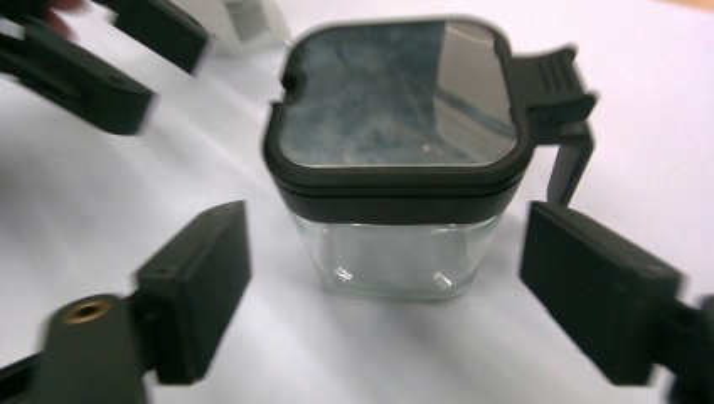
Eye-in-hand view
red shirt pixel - no red shirt in this image
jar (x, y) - [396, 169]
